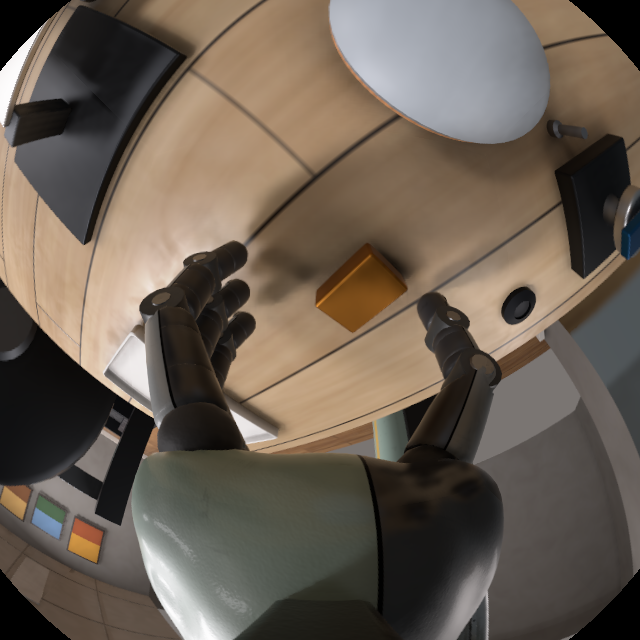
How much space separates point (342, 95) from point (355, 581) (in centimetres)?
15.1

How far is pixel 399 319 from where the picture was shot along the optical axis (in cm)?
16.4

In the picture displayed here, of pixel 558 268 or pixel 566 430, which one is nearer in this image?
pixel 558 268

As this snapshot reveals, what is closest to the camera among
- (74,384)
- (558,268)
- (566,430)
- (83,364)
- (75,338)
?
(558,268)

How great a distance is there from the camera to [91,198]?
9.6cm

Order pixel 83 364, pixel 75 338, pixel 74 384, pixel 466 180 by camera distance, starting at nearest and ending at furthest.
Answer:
pixel 466 180, pixel 75 338, pixel 83 364, pixel 74 384

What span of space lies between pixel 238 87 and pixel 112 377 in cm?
32.9

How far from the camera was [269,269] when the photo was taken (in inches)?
5.66

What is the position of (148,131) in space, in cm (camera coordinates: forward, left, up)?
(8.5, 9.8, 10.8)

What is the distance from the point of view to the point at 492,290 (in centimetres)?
14.4

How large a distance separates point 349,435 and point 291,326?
6.602 feet

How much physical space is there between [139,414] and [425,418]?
4.048ft

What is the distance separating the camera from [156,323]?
2.38 inches

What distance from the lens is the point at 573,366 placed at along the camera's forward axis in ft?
2.549

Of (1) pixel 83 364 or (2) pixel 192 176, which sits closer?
(2) pixel 192 176

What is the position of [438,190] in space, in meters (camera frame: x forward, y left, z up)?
(0.108, -0.064, 0.070)

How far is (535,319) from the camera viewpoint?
0.518 ft

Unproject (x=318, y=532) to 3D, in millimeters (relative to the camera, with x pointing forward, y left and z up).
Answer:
(22, 0, -26)

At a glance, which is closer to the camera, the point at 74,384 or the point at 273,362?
the point at 273,362

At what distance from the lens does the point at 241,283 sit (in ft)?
0.421

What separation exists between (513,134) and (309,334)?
0.575 ft

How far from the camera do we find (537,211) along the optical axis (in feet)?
0.339

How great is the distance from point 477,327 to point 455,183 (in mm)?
114
